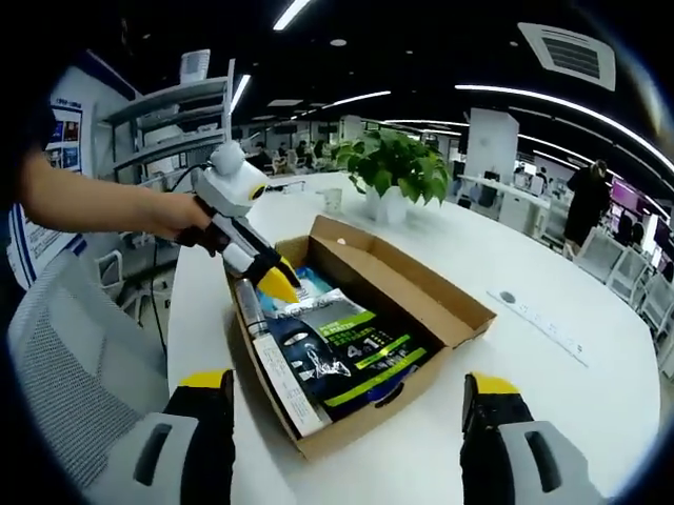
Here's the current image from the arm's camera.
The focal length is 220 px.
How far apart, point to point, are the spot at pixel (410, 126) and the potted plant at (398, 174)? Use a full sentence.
The spot at pixel (410, 126) and the potted plant at (398, 174) sit about 6.307 m from each other.
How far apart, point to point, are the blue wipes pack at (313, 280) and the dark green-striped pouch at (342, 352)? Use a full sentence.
The blue wipes pack at (313, 280) and the dark green-striped pouch at (342, 352) sit about 0.183 m from each other.
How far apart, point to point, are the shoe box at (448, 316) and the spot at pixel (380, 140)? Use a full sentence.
The shoe box at (448, 316) and the spot at pixel (380, 140) sit about 0.471 m from each other.
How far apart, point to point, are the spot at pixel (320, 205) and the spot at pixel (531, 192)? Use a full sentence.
The spot at pixel (320, 205) and the spot at pixel (531, 192) sit about 5.310 m from each other.
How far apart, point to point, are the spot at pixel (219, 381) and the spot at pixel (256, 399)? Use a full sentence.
The spot at pixel (219, 381) and the spot at pixel (256, 399) sit about 0.167 m from each other.
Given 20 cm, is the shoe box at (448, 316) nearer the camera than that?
No.
